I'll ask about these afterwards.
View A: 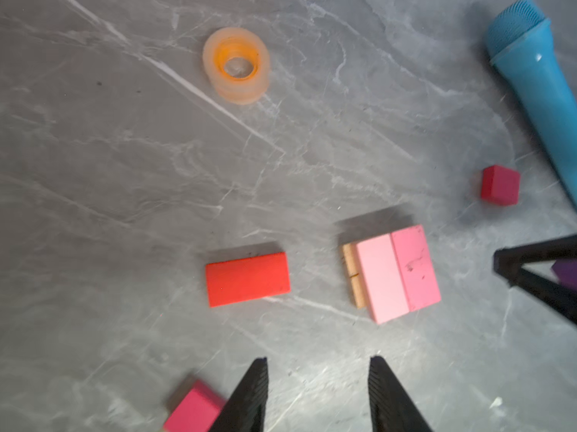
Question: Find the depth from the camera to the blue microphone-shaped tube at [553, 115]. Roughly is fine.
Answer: 0.25m, roughly.

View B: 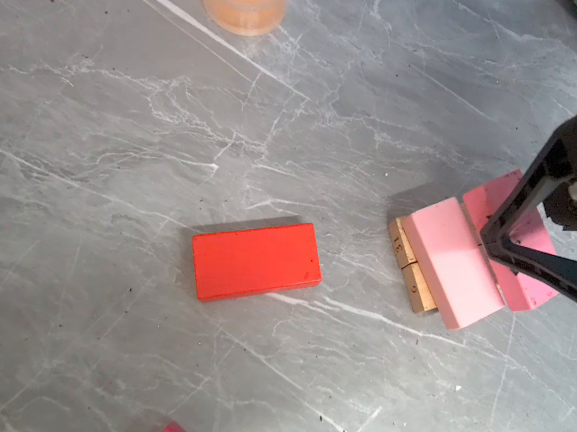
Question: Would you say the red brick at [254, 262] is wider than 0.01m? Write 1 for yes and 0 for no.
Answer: 1

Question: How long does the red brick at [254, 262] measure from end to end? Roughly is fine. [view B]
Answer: Estimated 0.06m.

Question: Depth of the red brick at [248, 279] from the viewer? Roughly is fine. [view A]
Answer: That's 0.19m.

